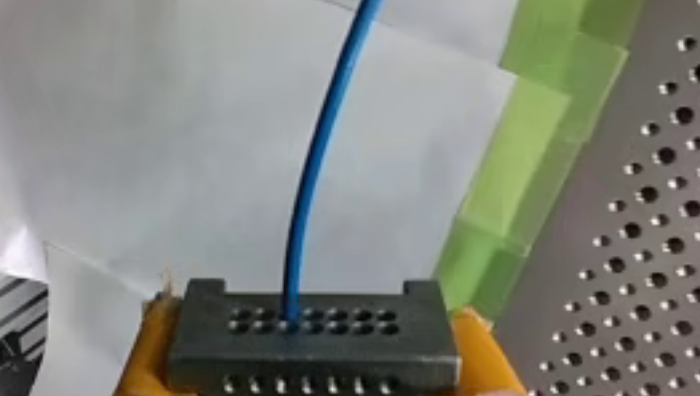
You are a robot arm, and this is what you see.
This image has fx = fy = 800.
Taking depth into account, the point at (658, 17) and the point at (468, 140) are 101 millimetres apart.
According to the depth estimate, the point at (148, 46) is 461 millimetres from the camera.
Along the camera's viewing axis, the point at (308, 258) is 475 millimetres out.
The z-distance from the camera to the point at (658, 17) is 355 millimetres.
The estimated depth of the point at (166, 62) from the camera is 460 millimetres.
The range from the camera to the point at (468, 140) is 407 millimetres.
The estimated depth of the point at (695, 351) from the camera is 409 millimetres.
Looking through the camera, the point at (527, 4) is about 372 millimetres away.
